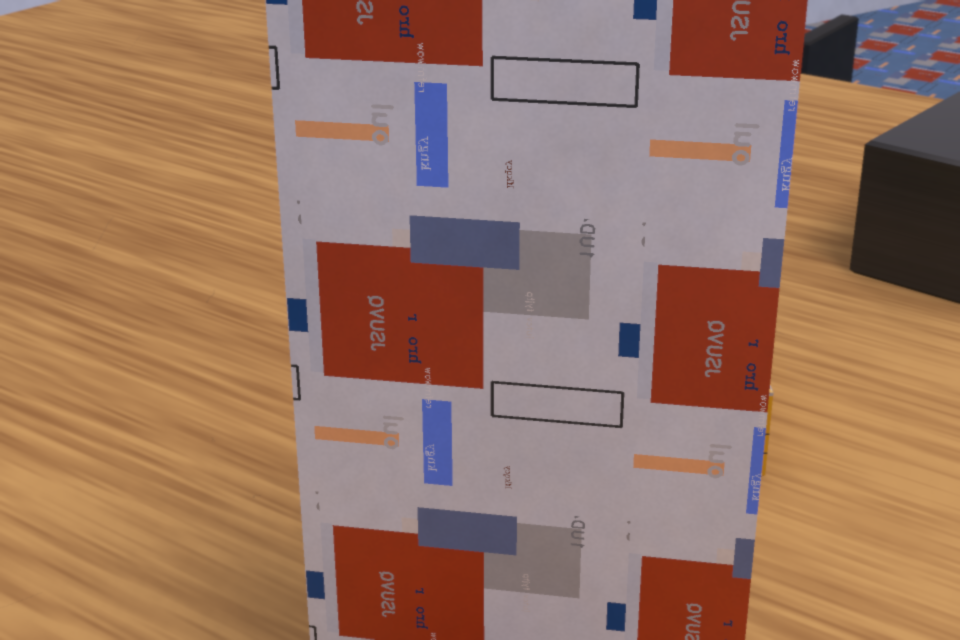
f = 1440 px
**Could you estimate how far the surface at (332,550) is from the camera? Report lengths in cm. Leave out the unit.**
27.8

**How much farther into the scene does the surface at (271,218) lie than the surface at (760,166)? Report lengths in cm. Leave out the unit.**
35.2

**How much farther into the scene does the surface at (848,194) lie than the surface at (951,212)? Report lengths in cm. Leave out the unit.**
10.6

**In this picture, how far from the camera is the surface at (798,193)? Report lengths in cm. Leave out the unit.**
60.4

**How far is the surface at (740,353) from where the picture was taken? Report lengths in cm. Leave out the unit.**
24.4

